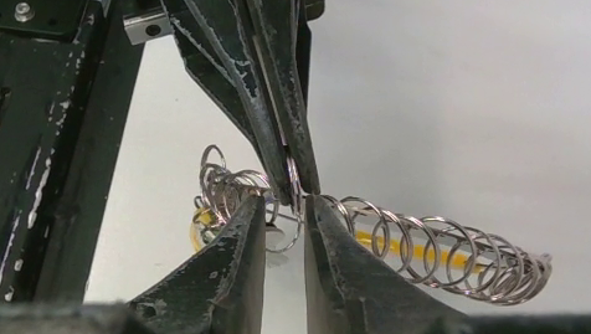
1. Work out how far the spot at (10, 298) is from the camera's viewpoint.
311 millimeters.
2. Estimate the distance that separates the spot at (350, 158) and the spot at (565, 6).
259 millimeters.
3. Is the separation between the spot at (44, 222) and the camera under 450 millimeters? Yes or no?
Yes.
4. What's the front-to-back distance from the spot at (224, 51) to the spot at (550, 258), relative to the camera?
203 millimeters.
5. What's the depth to the spot at (371, 304)?
78 millimeters.
